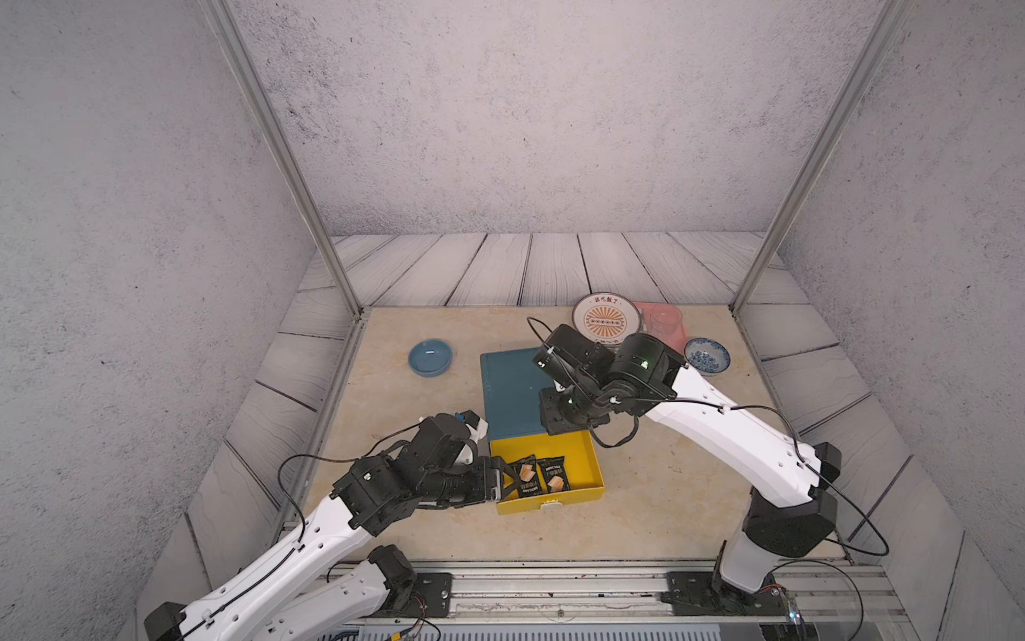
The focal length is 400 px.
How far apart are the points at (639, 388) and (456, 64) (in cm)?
73.7
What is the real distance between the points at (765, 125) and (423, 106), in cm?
73.7
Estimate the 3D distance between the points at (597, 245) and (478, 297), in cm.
39.2
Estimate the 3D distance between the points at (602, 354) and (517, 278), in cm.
73.2
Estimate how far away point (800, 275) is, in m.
0.996
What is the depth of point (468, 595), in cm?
76.1
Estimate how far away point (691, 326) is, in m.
1.192
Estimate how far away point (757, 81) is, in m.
0.814
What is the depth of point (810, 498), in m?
0.411
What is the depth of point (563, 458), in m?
0.759
